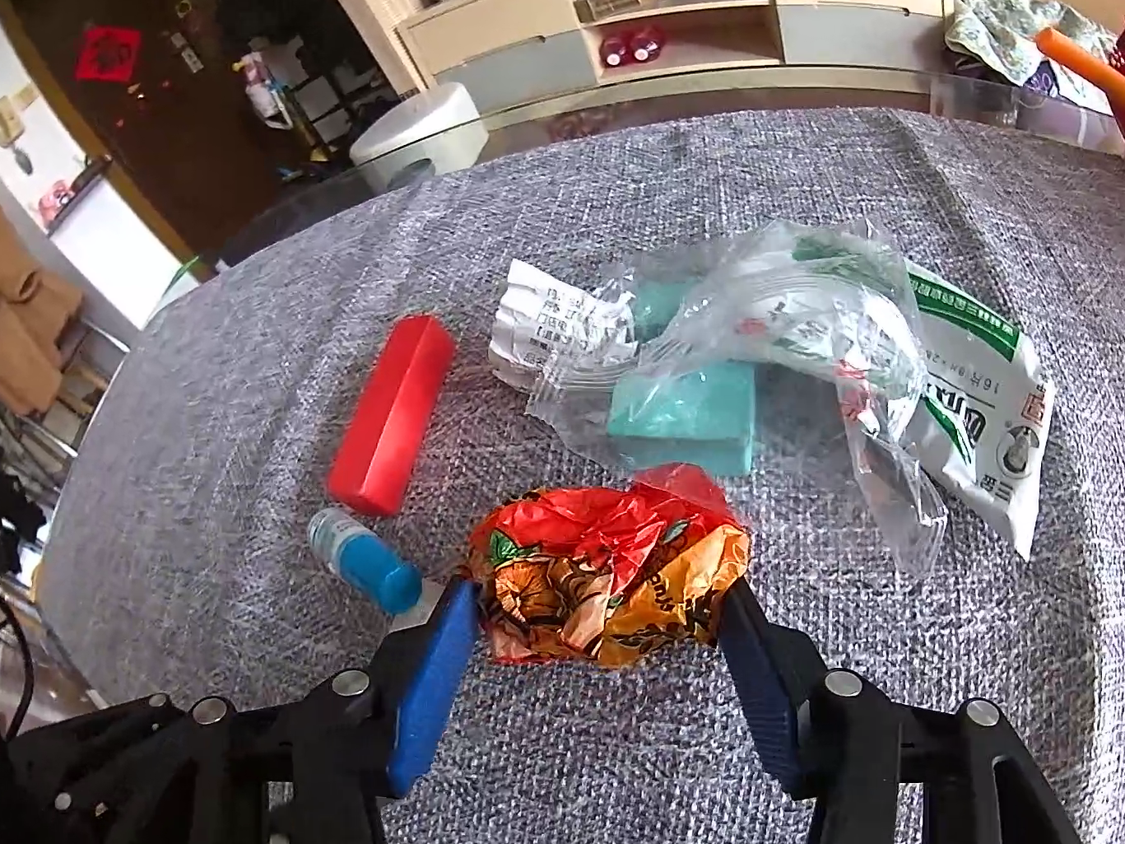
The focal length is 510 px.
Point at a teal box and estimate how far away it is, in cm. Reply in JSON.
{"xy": [696, 419], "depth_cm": 13.0}
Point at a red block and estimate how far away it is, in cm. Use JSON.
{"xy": [385, 434], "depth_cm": 16.4}
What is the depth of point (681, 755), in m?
0.11
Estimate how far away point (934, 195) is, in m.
0.17
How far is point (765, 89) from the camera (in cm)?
97.7
